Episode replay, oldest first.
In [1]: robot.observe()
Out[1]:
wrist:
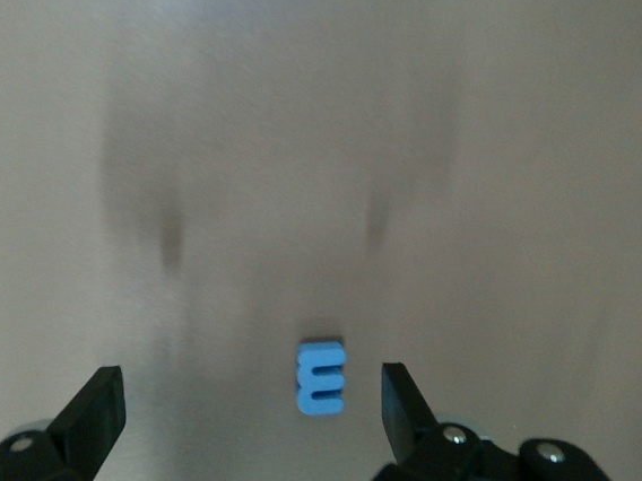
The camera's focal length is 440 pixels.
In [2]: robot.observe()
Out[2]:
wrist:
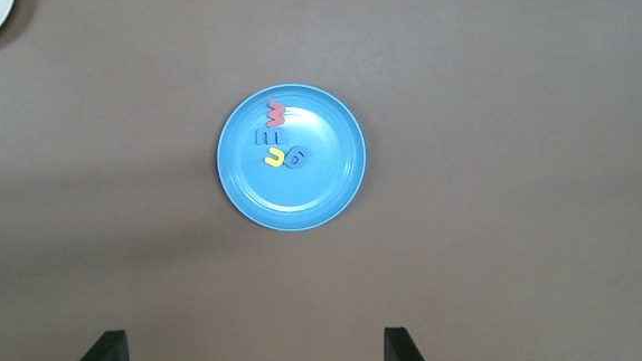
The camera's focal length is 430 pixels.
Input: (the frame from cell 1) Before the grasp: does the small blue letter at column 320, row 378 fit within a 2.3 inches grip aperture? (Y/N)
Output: Y
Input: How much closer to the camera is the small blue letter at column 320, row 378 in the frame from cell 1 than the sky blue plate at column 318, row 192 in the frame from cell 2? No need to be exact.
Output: 15 inches
